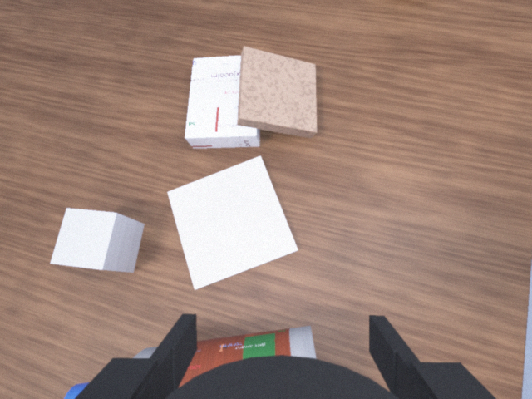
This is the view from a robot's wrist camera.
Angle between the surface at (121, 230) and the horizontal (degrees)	90 degrees
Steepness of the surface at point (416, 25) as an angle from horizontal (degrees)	0 degrees
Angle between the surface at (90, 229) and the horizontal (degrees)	0 degrees
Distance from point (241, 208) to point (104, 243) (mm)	114 millimeters
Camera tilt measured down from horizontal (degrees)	73 degrees
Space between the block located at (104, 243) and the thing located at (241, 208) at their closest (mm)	31 millimeters
